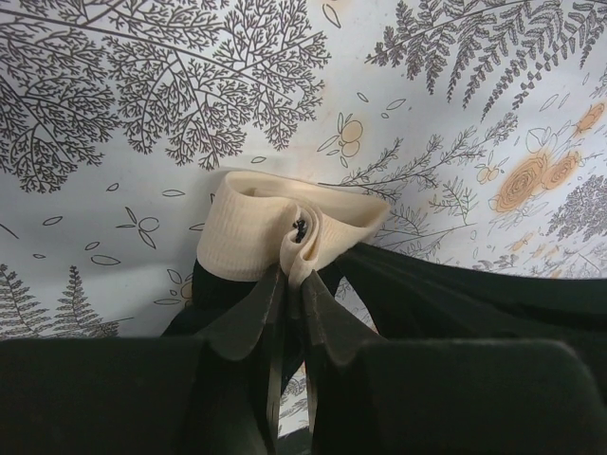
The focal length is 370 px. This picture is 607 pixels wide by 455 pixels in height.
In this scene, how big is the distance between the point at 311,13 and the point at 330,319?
0.09 m

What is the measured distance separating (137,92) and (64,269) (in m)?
0.07

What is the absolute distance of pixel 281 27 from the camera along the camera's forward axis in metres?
0.11

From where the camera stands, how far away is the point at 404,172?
18.1cm

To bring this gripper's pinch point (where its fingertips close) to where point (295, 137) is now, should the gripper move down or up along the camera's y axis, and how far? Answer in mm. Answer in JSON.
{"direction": "up", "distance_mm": 53}

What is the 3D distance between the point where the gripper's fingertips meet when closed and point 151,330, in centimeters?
7.1

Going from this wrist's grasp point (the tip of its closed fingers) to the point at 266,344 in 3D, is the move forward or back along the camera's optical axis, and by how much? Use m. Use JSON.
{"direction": "back", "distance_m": 0.066}

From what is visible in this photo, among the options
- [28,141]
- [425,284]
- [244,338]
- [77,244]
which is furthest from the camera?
[425,284]

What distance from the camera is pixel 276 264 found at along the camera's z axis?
146mm

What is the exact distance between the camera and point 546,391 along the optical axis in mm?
30

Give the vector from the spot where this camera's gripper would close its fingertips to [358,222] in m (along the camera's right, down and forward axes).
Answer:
(0.030, -0.022, 0.023)

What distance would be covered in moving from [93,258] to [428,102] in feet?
0.48

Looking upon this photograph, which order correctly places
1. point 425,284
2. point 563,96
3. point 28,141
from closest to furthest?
1. point 28,141
2. point 425,284
3. point 563,96

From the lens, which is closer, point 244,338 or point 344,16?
point 244,338

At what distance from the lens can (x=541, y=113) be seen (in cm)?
20.2

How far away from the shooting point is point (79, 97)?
100mm

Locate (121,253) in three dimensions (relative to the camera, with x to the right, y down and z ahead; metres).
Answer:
(-0.064, 0.008, 0.136)

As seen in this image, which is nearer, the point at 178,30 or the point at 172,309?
the point at 178,30

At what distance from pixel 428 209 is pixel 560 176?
0.12 metres

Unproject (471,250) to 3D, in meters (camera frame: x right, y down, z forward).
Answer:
(0.126, 0.014, 0.265)

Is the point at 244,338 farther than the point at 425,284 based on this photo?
No

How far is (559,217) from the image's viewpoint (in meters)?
0.30

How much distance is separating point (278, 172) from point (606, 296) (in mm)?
123

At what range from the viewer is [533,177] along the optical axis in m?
0.24

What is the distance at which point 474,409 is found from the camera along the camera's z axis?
3.0cm

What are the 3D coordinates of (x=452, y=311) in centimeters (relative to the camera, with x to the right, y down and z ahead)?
(5.8, 3.0, 13.7)

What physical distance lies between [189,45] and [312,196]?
76 millimetres
